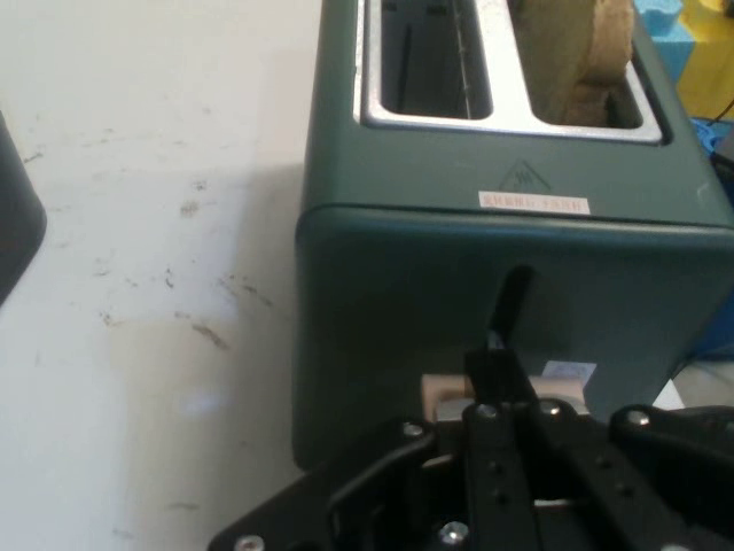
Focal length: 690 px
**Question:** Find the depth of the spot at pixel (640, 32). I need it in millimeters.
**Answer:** 258

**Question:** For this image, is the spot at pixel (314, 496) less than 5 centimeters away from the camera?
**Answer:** no

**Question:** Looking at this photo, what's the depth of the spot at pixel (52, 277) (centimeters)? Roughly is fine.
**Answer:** 36

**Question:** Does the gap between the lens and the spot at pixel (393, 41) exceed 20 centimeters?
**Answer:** yes

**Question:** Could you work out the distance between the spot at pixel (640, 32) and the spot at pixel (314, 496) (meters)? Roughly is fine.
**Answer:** 0.22

